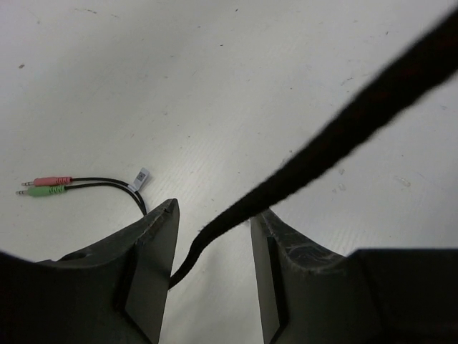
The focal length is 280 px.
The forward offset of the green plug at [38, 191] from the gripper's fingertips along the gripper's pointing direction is 7.0 centimeters.
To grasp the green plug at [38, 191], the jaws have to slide left.
